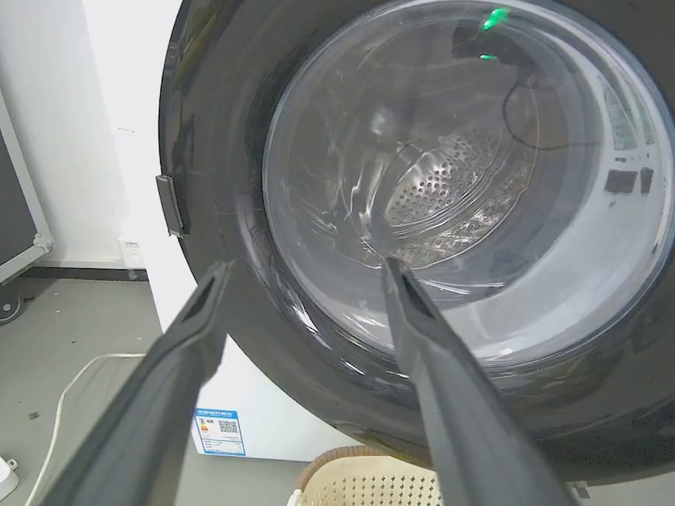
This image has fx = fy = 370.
[request] From this vantage point, how far off is pixel (611,18)? I need it in centimeters. Leave out the unit.
[reply] 27.2
[request] How far from the camera would you say pixel (296,425) is? I need it in centimeters. Leave out the unit.
[reply] 52.0
[request] How far is pixel (421,139) beyond pixel (275,13) as seen from the camera? I need it in centimeters. Leave out the unit.
[reply] 10.3
[request] Say how much deeper pixel (481,280) sits than pixel (113,71). I need it in centimeters. Leave out the unit.
[reply] 11.4
[request] Say the depth of pixel (352,146). I need it in centimeters. Leave out the unit.
[reply] 37.4
[request] Report the point-to-point distance between pixel (275,13) and pixel (481,280). I need it in centimeters. Leave out the unit.
[reply] 33.7
